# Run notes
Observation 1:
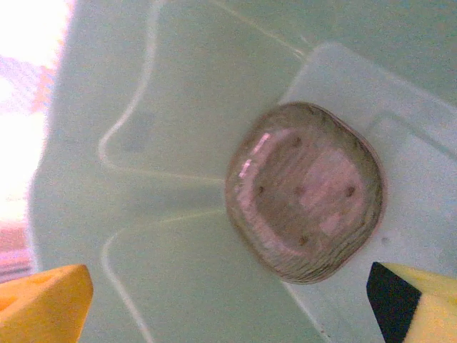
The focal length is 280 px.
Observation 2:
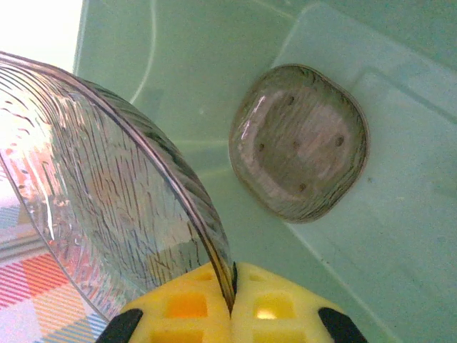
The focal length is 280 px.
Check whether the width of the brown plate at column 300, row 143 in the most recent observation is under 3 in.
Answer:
No
